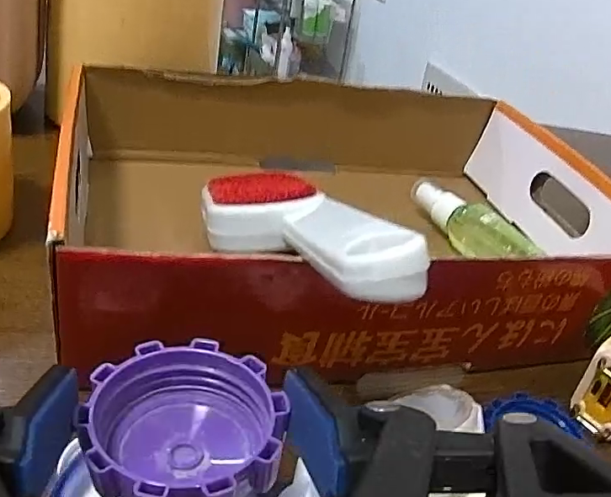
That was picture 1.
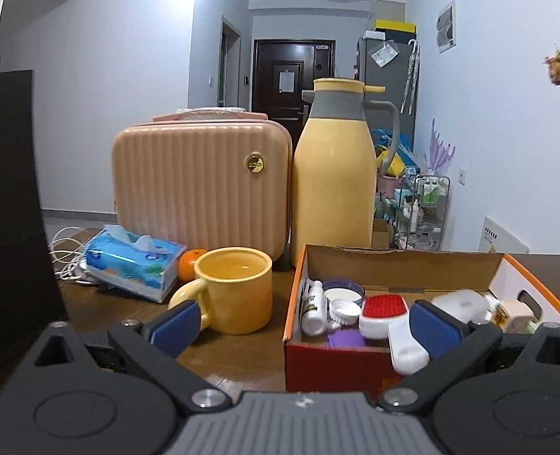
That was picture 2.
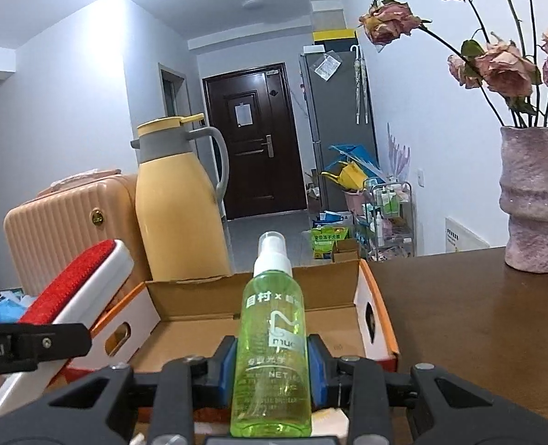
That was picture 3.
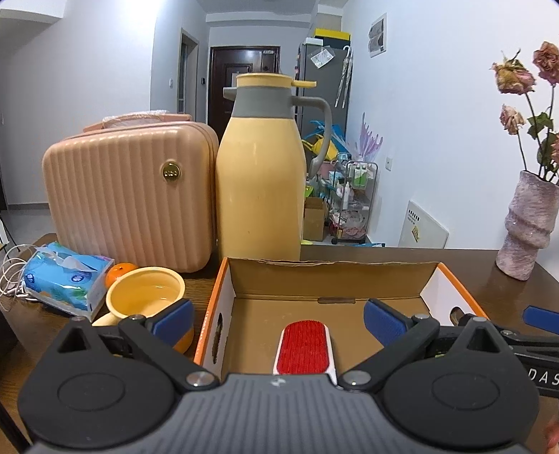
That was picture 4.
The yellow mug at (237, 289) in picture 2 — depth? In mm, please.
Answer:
359 millimetres, roughly.
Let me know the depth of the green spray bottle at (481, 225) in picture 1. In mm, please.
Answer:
I'd estimate 380 millimetres.
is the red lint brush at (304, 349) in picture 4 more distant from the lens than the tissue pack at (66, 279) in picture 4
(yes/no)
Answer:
no
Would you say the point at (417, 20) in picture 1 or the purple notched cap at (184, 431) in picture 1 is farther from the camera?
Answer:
The farther one is the point at (417, 20) in picture 1.
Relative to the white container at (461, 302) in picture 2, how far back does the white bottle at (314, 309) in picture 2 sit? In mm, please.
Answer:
It's 77 millimetres farther away.
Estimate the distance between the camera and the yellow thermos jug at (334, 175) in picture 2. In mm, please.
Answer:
The depth is 479 millimetres.
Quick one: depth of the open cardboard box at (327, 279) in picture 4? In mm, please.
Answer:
Its depth is about 369 millimetres.
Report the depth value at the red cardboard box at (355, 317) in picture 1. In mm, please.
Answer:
253 millimetres, roughly.
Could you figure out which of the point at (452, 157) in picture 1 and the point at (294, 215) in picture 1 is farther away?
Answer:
I'd go with the point at (452, 157) in picture 1.
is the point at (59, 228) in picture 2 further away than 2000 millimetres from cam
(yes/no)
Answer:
yes
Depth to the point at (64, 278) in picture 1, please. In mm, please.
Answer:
Depth: 207 millimetres.
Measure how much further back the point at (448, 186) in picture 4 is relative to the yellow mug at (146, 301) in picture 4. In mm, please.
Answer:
The point at (448, 186) in picture 4 is farther by 749 millimetres.
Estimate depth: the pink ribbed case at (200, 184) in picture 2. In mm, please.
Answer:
The pink ribbed case at (200, 184) in picture 2 sits about 497 millimetres away.
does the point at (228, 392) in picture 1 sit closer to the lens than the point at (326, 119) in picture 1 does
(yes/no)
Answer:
yes
